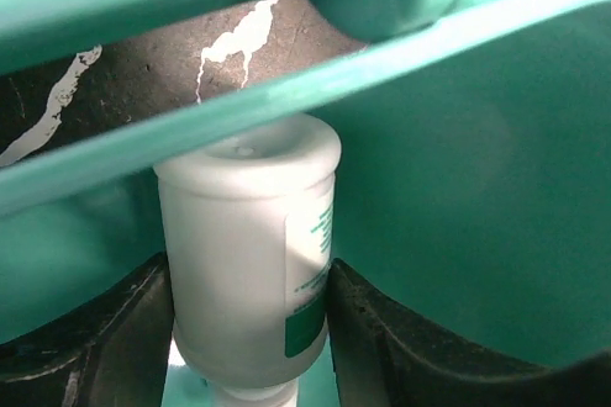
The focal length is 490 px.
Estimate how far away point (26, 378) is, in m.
0.059
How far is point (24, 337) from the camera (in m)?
0.087
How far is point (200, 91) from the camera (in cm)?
15.7
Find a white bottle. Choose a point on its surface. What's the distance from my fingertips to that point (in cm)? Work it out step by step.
Where the fingertips would meet: pixel (249, 271), depth ≈ 14.9 cm
White bottle: pixel (246, 200), depth ≈ 10.1 cm
Forward = object depth − fingertip depth = 10.1 − 14.9 = -4.8 cm
Right of the fingertips ≈ 0.0 cm
Down from the fingertips ≈ -2.1 cm
Distance = √(forward² + right² + down²) = √((-4.8)² + 0.0² + (-2.1)²) = 5.2 cm
